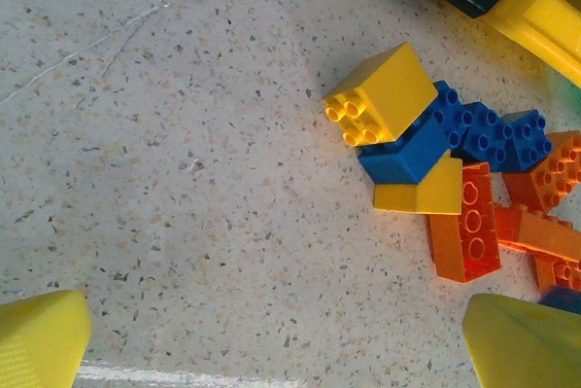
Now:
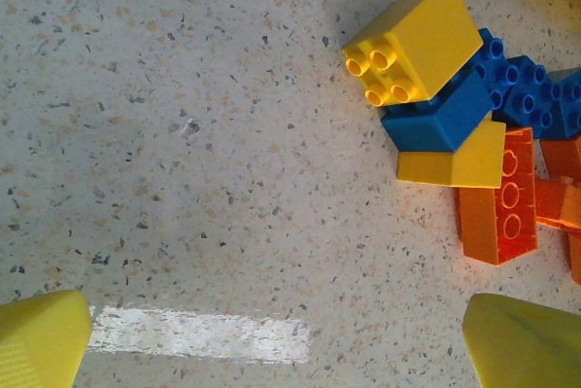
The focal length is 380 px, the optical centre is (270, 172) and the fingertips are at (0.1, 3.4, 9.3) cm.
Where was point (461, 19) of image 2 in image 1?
[418, 75]
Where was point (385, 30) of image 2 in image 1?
[355, 85]
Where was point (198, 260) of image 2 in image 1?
[202, 278]
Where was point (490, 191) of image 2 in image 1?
[453, 217]
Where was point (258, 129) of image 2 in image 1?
[253, 167]
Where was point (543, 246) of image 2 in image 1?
[512, 268]
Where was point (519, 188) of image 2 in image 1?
[480, 214]
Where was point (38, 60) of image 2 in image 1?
[76, 114]
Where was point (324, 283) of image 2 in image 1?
[312, 300]
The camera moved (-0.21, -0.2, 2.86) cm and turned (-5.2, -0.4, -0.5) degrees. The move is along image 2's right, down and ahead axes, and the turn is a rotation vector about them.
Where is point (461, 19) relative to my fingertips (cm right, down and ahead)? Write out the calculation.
Match in image 1: (418, 75)
Lens distortion: small
With the camera's turn undone = (418, 75) rotated by (5.2, 0.4, 0.5) degrees = (426, 38)
Disparity in x = 426 − 461 = -35 px
Pixels from centre = 426 − 270 = 156 px
Depth = (focal length × move right − pixels from centre × move ahead) ÷ disparity = (380 × (-0.21) − 156 × 2.86) ÷ (-35) = (-79.8 − 446.16) ÷ (-35) = -525.96 ÷ (-35) = 15.0 cm
Right of the camera ≈ 7.7 cm
Down from the camera ≈ -6.1 cm
From the fingertips = (right, down, depth) − fingertips = (7.7, -6.1, 15.0) − (0.1, 3.4, 9.3) = (7.6, -9.5, 5.7) cm
Between the fingers? no
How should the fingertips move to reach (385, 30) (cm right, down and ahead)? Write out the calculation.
Match in image 1: (355, 85)
Lens distortion: small
With the camera's turn undone = (355, 85) rotated by (5.2, 0.4, 0.5) degrees = (361, 48)
Disparity in x = 361 − 385 = -24 px
Pixels from centre = 361 − 270 = 91 px
Depth = (focal length × move right − pixels from centre × move ahead) ÷ disparity = (380 × (-0.21) − 91 × 2.86) ÷ (-24) = (-79.8 − 260.26) ÷ (-24) = -340.06 ÷ (-24) = 14.2 cm
Right of the camera = (x − centre x) × depth ÷ focal length = (385 − 270) × 14.2 ÷ 380 = 4.3 cm
Down from the camera = (y − centre y) × depth ÷ focal length = (30 − 172) × 14.2 ÷ 380 = -5.3 cm
From the fingertips = (right, down, depth) − fingertips = (4.3, -5.3, 14.2) − (0.1, 3.4, 9.3) = (4.2, -8.7, 4.9) cm
Between the fingers? no
